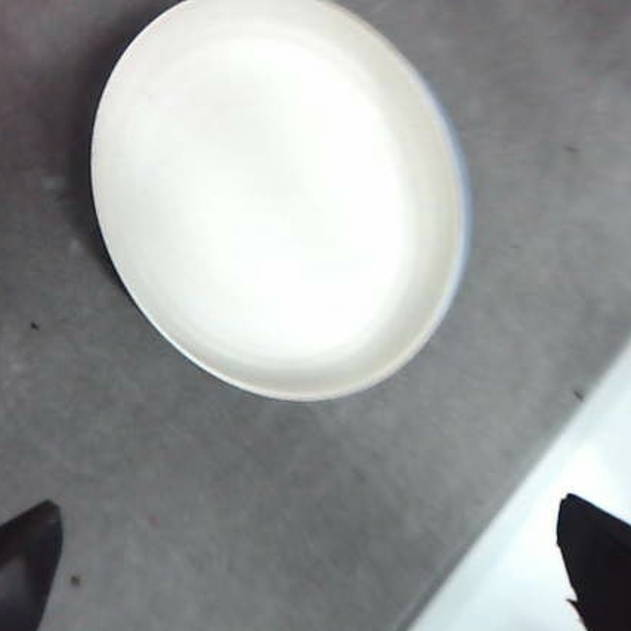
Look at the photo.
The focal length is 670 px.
Would the hand remain short of the white plate @ column 280, row 183 following a 0.14 m forward move along its axis?
1) Yes
2) No
=> 1
How far must the arm move sideways so the gripper is aligned with the white plate @ column 280, row 183?
=> left: 0.019 m
The white plate @ column 280, row 183 relative to the end effector axis, up/down, as seen from the wrist camera?
1) down: 0.031 m
2) up: 0.031 m
=> 2
